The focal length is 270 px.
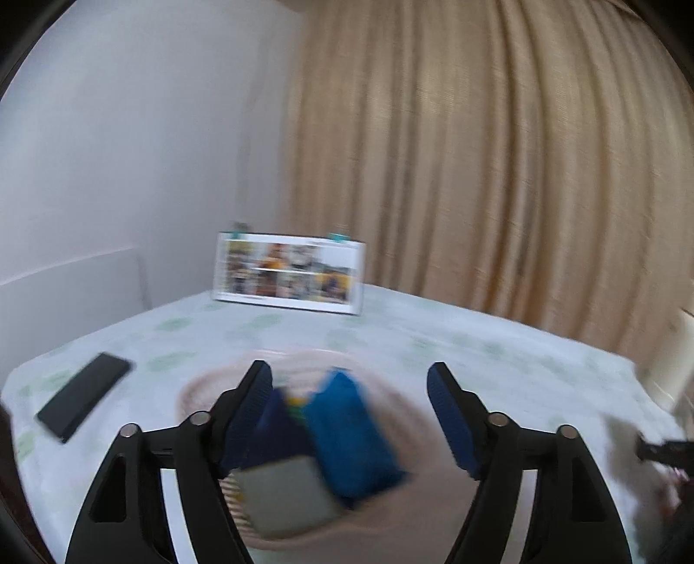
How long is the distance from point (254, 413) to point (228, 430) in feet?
0.06

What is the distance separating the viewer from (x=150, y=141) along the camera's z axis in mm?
607

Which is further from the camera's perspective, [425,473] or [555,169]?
[555,169]

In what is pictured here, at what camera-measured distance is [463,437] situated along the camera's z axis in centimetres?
6.9

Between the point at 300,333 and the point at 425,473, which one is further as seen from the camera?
the point at 300,333

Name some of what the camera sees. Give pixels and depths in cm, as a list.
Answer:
- basket (191, 391): 17.4 cm

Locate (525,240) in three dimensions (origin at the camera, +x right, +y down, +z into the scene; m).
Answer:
(0.613, -0.185, 0.761)

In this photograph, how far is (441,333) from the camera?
473mm

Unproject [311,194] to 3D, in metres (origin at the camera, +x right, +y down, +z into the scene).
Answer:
(-0.166, -0.453, 1.149)

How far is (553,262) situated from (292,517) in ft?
3.03

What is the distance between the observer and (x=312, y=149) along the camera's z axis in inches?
42.60

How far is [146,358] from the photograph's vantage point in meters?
0.29

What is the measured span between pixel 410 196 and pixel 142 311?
1.06 meters

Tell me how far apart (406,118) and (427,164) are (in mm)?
209

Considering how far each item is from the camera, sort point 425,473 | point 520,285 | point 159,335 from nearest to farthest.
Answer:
point 425,473
point 159,335
point 520,285

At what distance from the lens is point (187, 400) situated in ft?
0.55

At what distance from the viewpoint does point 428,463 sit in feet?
0.67

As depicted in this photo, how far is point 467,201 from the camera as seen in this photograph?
0.87 m
